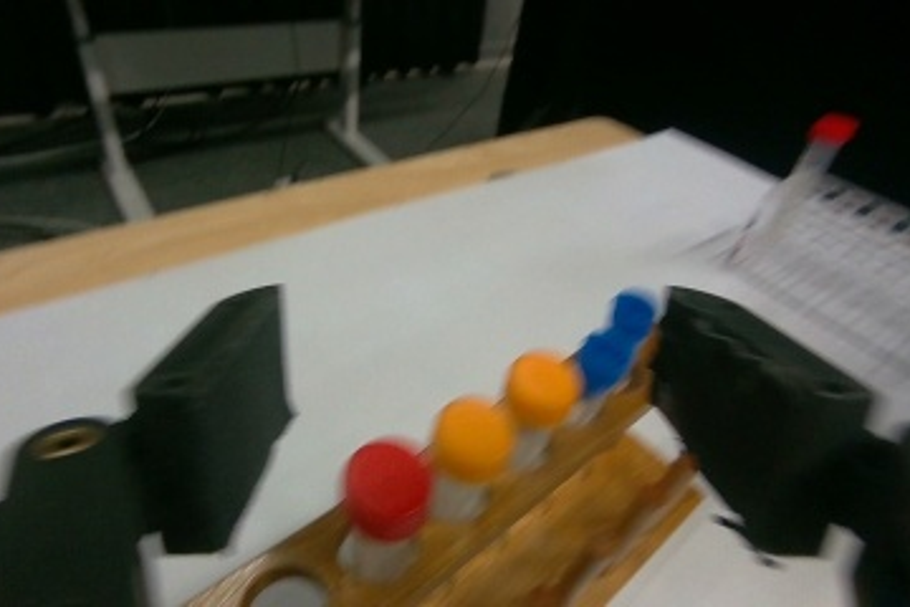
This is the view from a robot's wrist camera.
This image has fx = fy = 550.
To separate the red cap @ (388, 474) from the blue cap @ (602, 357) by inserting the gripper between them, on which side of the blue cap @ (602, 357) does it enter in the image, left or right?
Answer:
left
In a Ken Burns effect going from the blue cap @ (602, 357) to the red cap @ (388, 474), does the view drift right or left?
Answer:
left
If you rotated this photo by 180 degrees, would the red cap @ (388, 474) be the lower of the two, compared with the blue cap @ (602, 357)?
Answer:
no
